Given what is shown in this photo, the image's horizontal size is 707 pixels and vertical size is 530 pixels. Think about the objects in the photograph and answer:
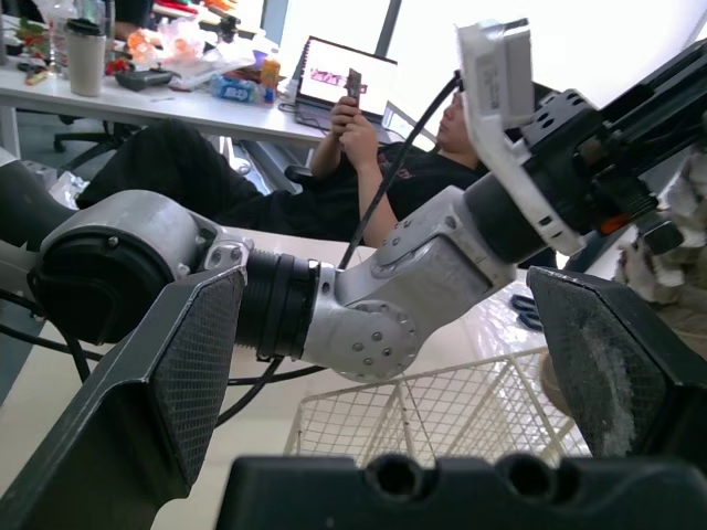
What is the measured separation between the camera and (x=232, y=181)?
3.641 feet

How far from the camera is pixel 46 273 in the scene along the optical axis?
0.197 metres

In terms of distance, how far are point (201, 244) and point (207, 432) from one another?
7.04 inches

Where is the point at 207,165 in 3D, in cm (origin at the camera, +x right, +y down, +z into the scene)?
(-36.2, -24.2, 106.6)

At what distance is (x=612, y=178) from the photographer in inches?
6.97

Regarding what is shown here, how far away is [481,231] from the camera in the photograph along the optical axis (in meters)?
0.213

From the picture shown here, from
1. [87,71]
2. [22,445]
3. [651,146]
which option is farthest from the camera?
[87,71]

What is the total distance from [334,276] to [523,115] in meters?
0.123

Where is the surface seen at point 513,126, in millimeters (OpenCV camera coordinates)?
(68, -58, 183)

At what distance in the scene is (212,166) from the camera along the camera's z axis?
3.524 ft

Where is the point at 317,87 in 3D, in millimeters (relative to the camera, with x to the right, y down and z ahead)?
(-122, -597, 1467)

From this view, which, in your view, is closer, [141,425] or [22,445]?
[141,425]

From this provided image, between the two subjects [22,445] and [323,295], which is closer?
[323,295]

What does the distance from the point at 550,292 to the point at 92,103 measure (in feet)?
3.925

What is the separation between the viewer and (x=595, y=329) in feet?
0.246

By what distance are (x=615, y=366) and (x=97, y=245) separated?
0.203 metres

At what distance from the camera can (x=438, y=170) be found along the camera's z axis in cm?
104.3

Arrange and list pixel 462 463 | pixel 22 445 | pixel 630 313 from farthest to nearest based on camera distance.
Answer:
pixel 22 445 → pixel 630 313 → pixel 462 463

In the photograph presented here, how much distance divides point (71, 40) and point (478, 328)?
1.066 meters

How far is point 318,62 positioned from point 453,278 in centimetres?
141.1

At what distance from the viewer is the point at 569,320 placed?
8.5cm

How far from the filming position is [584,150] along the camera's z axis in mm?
178
